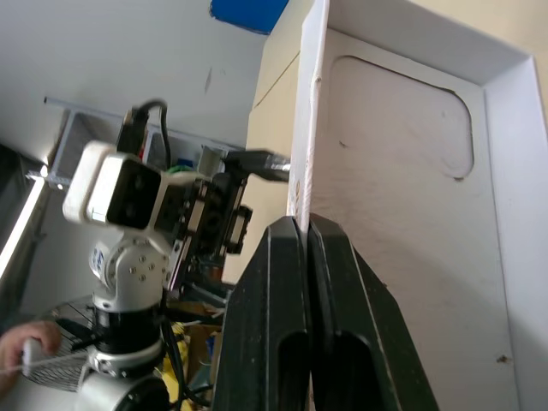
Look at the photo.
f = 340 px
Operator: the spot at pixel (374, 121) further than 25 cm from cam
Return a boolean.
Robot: False
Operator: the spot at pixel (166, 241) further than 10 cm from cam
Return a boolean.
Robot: True
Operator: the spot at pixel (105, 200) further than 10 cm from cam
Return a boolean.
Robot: True
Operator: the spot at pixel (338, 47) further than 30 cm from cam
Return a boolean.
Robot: False
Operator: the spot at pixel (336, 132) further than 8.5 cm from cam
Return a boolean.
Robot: True
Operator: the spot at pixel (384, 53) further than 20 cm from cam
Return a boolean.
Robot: False
